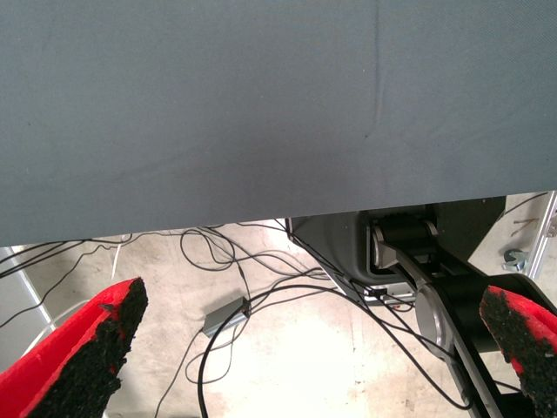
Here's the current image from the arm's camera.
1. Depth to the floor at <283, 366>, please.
About 174.6 centimetres.
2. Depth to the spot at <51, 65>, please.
About 24.6 centimetres.
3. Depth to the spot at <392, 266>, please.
About 115.1 centimetres.
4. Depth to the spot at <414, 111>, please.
About 26.7 centimetres.
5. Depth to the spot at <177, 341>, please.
About 172.5 centimetres.
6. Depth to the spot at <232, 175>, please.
About 28.8 centimetres.
